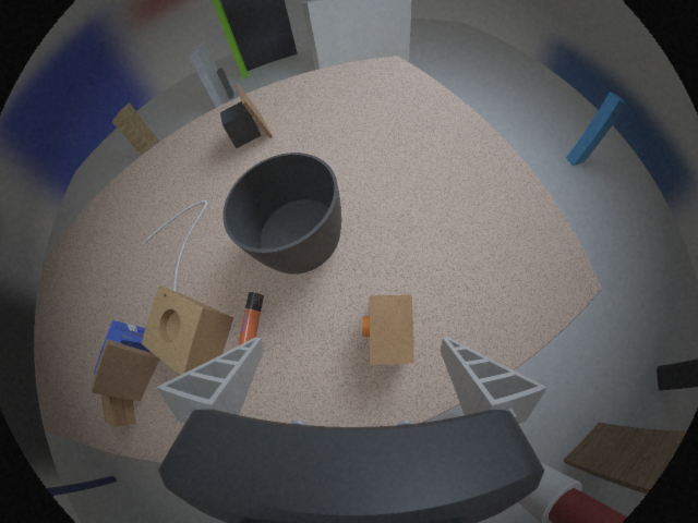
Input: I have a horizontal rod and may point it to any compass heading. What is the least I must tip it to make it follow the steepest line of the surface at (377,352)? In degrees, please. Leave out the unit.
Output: 0
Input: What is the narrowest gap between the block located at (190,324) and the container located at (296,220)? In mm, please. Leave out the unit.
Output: 80
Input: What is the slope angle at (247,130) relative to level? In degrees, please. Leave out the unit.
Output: 90
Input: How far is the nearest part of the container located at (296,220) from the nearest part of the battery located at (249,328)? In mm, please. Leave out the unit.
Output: 35
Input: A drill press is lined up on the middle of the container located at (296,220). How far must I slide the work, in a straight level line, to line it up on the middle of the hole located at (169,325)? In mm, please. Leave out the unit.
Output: 201
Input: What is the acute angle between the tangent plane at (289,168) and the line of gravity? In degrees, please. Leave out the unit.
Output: 2
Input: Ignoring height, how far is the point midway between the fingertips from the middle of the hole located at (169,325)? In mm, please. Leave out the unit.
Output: 224
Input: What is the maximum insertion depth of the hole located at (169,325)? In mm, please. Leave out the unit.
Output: 14
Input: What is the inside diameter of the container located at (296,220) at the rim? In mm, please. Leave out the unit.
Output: 128
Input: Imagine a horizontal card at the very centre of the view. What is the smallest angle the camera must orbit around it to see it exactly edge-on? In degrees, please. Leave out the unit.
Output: 68
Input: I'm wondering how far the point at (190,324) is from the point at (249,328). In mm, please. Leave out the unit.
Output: 73
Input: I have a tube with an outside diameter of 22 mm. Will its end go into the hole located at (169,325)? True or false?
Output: True
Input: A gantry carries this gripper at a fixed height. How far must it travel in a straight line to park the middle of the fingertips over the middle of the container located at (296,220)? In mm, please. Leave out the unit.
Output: 175
